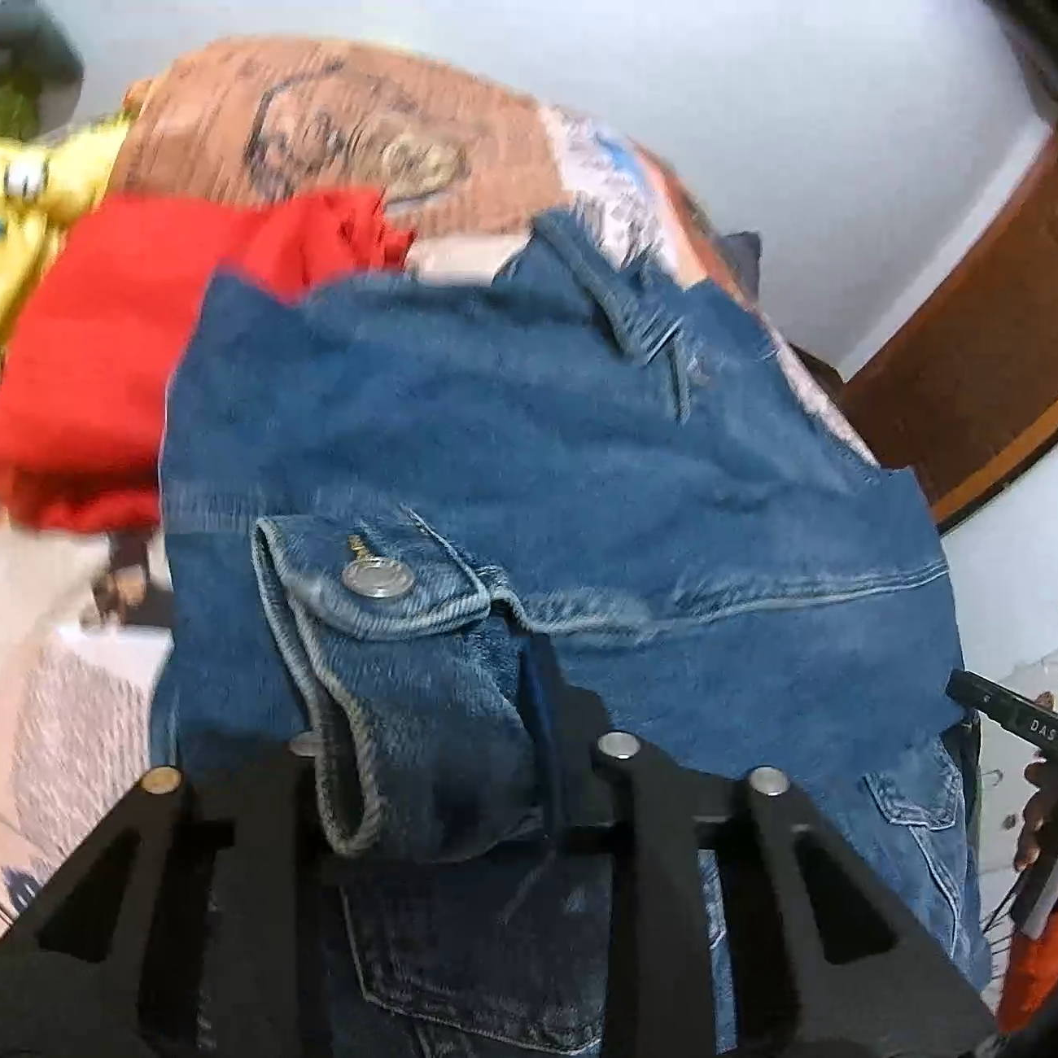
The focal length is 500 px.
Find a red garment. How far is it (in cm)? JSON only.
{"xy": [100, 336], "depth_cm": 17.4}
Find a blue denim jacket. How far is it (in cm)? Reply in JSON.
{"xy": [584, 449], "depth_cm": 19.0}
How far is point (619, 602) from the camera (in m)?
0.147
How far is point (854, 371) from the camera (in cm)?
160.4
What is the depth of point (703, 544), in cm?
17.4
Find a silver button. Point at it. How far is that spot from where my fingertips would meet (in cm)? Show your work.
Where the fingertips would meet: pixel (465, 655), depth ≈ 13.1 cm
Silver button: pixel (376, 578), depth ≈ 11.6 cm
Ahead = object depth − fingertip depth = 11.6 − 13.1 = -1.5 cm
Right of the fingertips ≈ -2.1 cm
Down from the fingertips ≈ -2.2 cm
Straight-line distance = √(ahead² + right² + down²) = √((-1.5)² + (-2.1)² + (-2.2)²) = 3.4 cm
